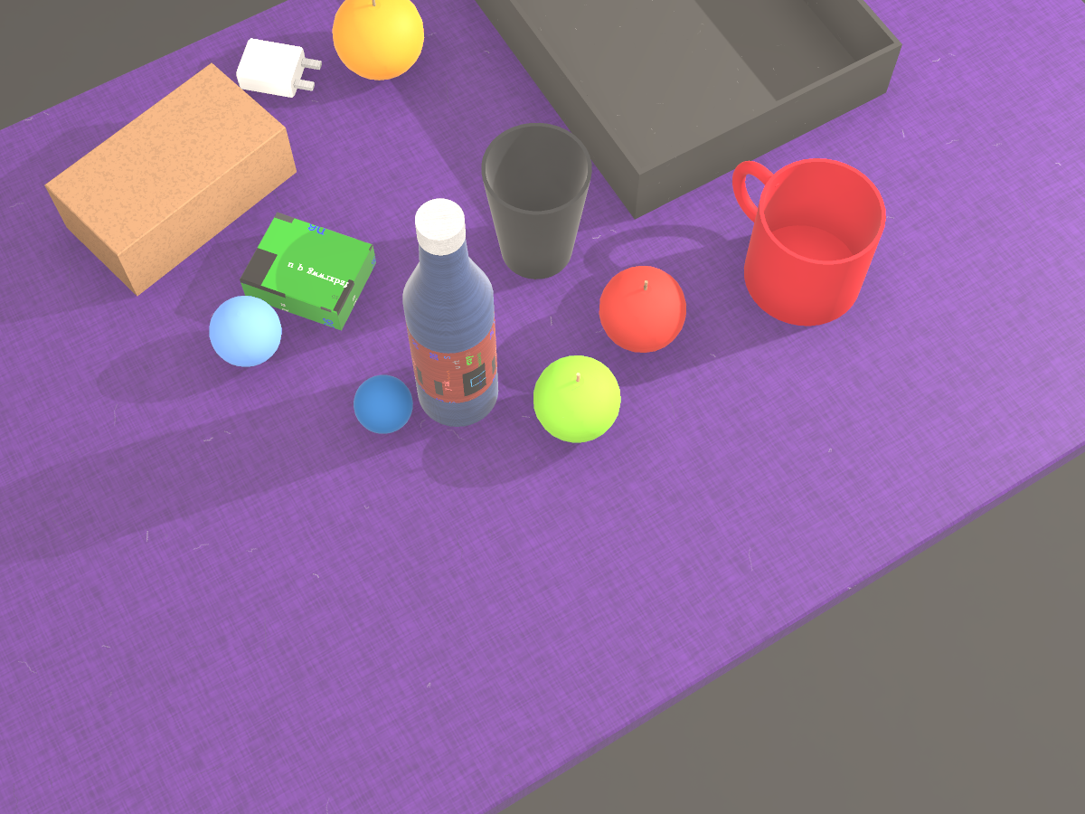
How far is the box at [308, 270] from where the picture was taken? Answer in a sentence.
The distance from the camera to the box at [308, 270] is 43.8 in.

Which lies at a shorter distance from the camera: the point at [429, 279] or the mug at [810, 227]? Answer in a sentence.
Of the point at [429, 279] and the mug at [810, 227], the shallower in depth is the point at [429, 279].

How far off is the ball at [245, 331] from whoever took this picture? Answer in a sentence.
The distance from the camera to the ball at [245, 331] comes out to 41.9 in.

Is it the point at [502, 418] or the point at [609, 812] that's closer to the camera? Answer in a sentence.
Between the point at [502, 418] and the point at [609, 812], the one closer to the camera is the point at [502, 418].

Under 23 in from the camera, the bottle at [450, 321]? Answer yes or no.
no

The point at [402, 140] — depth? Answer in a sentence.
By my estimate, the point at [402, 140] is 47.2 in from the camera.

camera to the point at [573, 363] distance pls
Answer in a sentence.
In camera coordinates, the point at [573, 363] has a depth of 41.3 in.

In this photo, does the point at [703, 64] lie less than 70 in from the point the shot was taken from? Answer yes or no.
yes

